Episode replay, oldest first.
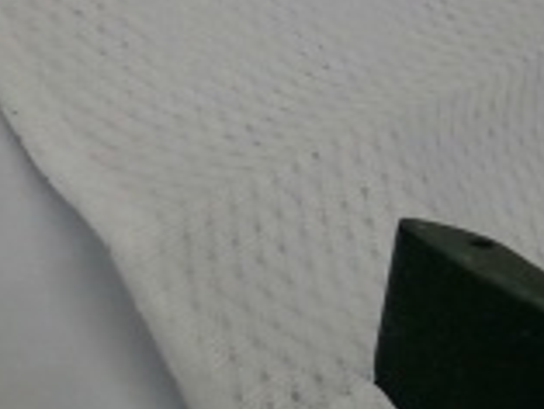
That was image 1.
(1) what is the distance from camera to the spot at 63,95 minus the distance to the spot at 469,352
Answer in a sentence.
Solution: From the camera, the spot at 63,95 is more distant than the spot at 469,352 by 8.8 centimeters.
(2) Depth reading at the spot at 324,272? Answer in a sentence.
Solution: In this image, the depth of the spot at 324,272 is roughly 19.0 centimeters.
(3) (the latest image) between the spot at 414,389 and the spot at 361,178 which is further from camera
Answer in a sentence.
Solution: Comparing the spot at 361,178 and the spot at 414,389, the more distant object is the spot at 361,178.
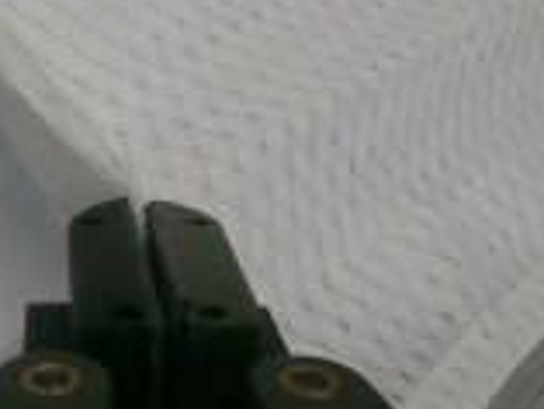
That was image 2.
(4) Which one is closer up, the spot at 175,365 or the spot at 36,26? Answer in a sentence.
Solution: Of the spot at 175,365 and the spot at 36,26, the lower depth value goes to the spot at 175,365.
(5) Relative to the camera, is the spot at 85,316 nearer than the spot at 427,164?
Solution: yes
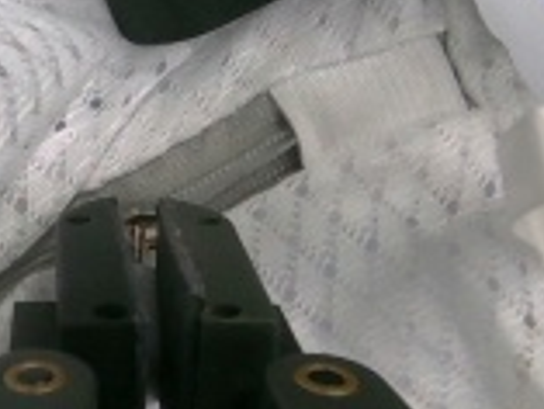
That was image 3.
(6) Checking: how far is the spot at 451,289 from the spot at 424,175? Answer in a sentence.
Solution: Going straight from the spot at 451,289 to the spot at 424,175 covers 2.4 centimeters.
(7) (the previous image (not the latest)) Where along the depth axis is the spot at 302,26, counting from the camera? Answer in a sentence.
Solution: In camera coordinates, the spot at 302,26 has a depth of 18.0 centimeters.
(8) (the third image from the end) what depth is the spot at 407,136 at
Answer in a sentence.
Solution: The camera is separated from the spot at 407,136 by 22.4 centimeters.
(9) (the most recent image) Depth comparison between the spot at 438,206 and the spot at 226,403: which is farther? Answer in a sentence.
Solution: Of the spot at 438,206 and the spot at 226,403, the one sitting further away is the spot at 438,206.
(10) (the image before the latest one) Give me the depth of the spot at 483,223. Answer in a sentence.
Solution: From the look of it, the spot at 483,223 is 18.6 centimeters from the camera.
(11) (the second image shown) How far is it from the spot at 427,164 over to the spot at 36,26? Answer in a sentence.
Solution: The distance separating the spot at 427,164 and the spot at 36,26 is roughly 9.2 centimeters.
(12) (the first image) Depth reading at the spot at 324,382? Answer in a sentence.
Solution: From the look of it, the spot at 324,382 is 17.5 centimeters from the camera.
